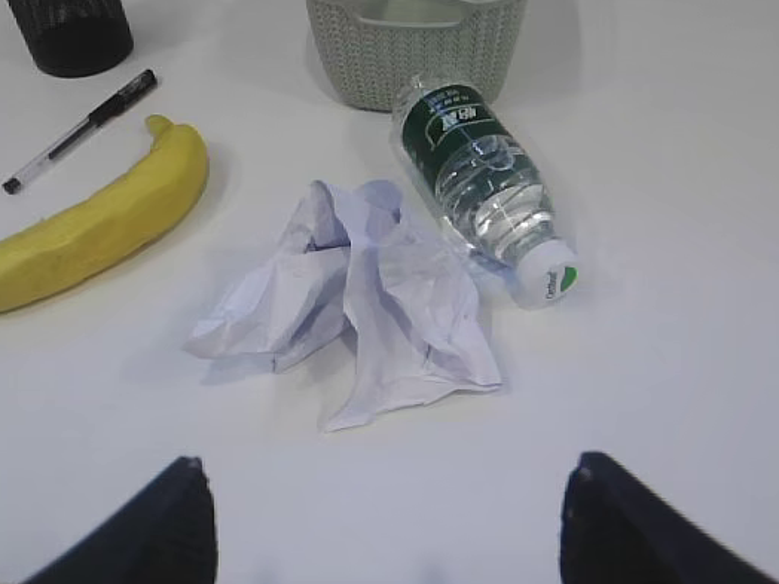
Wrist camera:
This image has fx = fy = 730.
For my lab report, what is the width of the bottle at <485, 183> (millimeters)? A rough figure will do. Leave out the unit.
58
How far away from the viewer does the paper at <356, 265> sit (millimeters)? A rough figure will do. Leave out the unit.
358
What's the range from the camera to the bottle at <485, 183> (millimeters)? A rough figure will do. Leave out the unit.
415
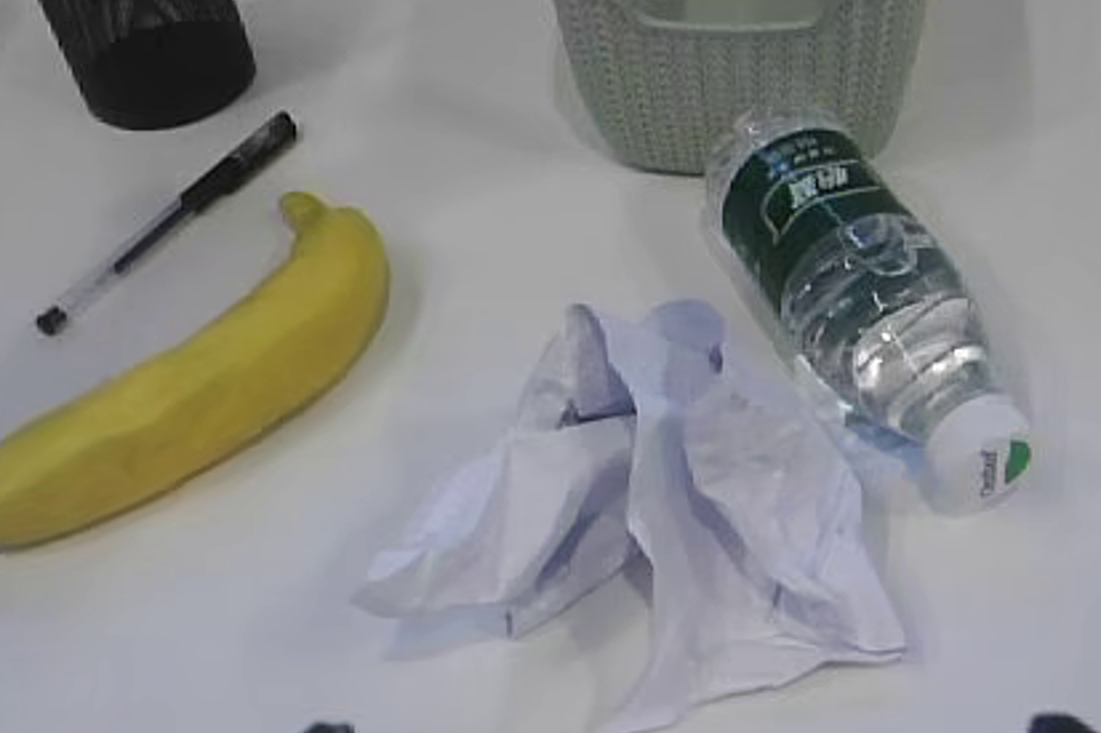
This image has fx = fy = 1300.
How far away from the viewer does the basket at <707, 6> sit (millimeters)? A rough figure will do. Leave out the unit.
482
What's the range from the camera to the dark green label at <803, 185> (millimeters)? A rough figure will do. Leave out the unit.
454
